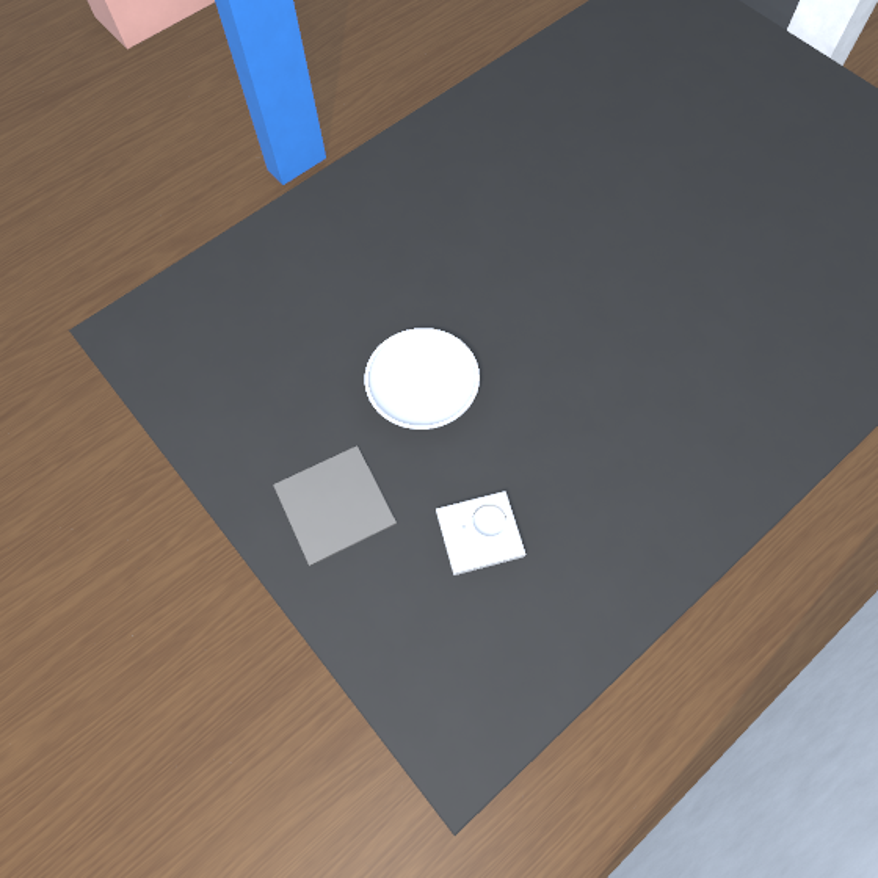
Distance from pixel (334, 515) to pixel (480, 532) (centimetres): 16.9
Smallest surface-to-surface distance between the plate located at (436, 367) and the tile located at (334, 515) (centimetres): 4.7
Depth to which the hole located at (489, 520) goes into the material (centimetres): 0.8
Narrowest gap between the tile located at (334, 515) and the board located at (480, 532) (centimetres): 4.7
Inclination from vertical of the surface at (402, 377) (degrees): 90
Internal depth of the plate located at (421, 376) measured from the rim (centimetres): 1.2
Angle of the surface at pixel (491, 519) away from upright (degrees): 90
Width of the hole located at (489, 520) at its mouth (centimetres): 3.9
